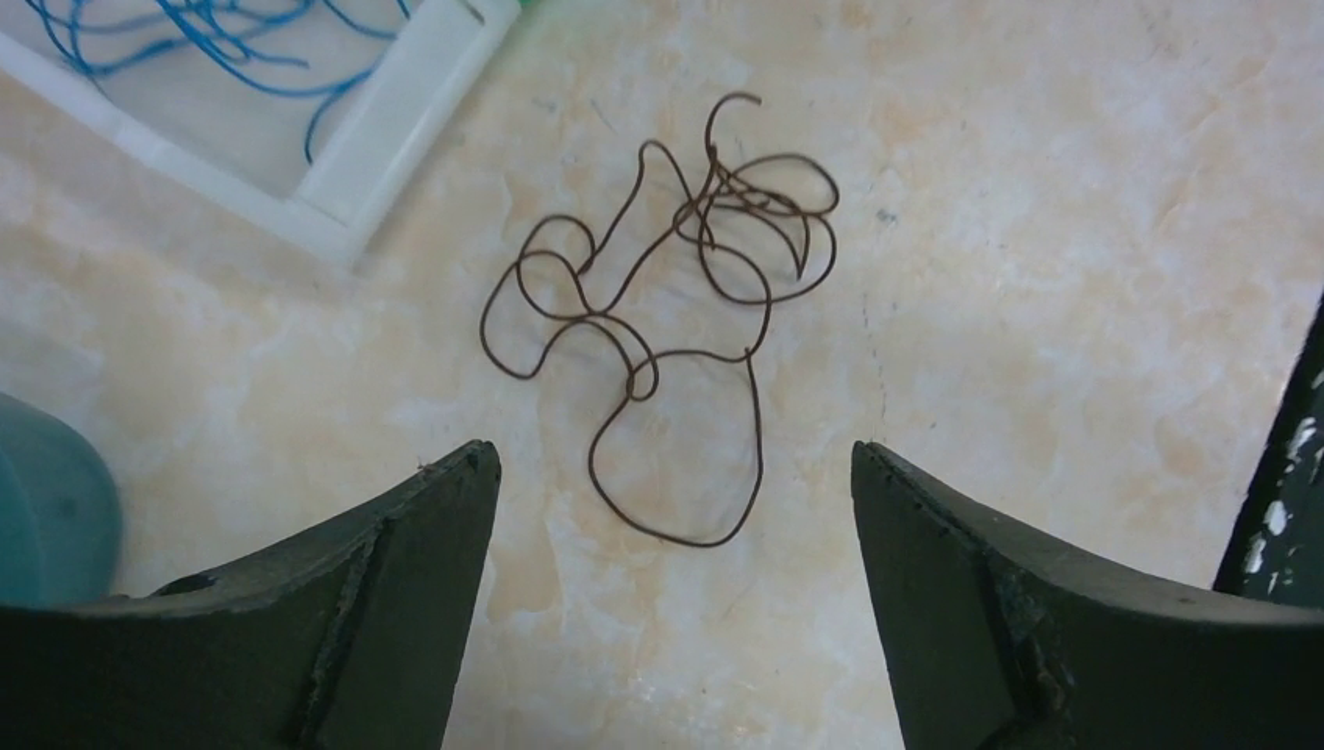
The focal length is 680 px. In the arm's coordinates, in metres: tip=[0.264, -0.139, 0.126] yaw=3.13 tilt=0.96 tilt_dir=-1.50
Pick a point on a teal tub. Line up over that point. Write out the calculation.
Teal tub: pixel (47, 502)
Where the gripper would land: (708, 450)
Error right in the image ≈ -0.219 m
Error up in the image ≈ -0.017 m
Image right, in the arm's axes = (cos(yaw), sin(yaw)) = (cos(3.13), sin(3.13)) = (-1.000, 0.012)
Image up, in the arm's axes = (-sin(yaw), cos(yaw)) = (-0.012, -1.000)
Move = error right · image right + error up · image up = -0.219 · (-1.000, 0.012) + (-0.017) · (-0.012, -1.000) = (0.219, 0.014) m
Target = tip + move = (0.264, -0.139) + (0.219, 0.014) = (0.483, -0.125) m
Length of the move = √(0.219² + 0.014²) = 0.219 m
Lined up to begin with (within 0.02 m)? 0.219 ≥ 0.02, so no
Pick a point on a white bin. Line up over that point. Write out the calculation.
White bin: pixel (398, 133)
Where the gripper would land: (708, 450)
Error right in the image ≈ -0.107 m
Error up in the image ≈ 0.114 m
Image right, in the arm's axes = (cos(yaw), sin(yaw)) = (cos(3.13), sin(3.13)) = (-1.000, 0.012)
Image up, in the arm's axes = (-sin(yaw), cos(yaw)) = (-0.012, -1.000)
Move = error right · image right + error up · image up = -0.107 · (-1.000, 0.012) + 0.114 · (-0.012, -1.000) = (0.106, -0.115) m
Target = tip + move = (0.264, -0.139) + (0.106, -0.115) = (0.370, -0.254) m
Length of the move = √(0.106² + (-0.115)²) = 0.156 m
Lined up to begin with (within 0.02 m)? 0.156 ≥ 0.02, so no
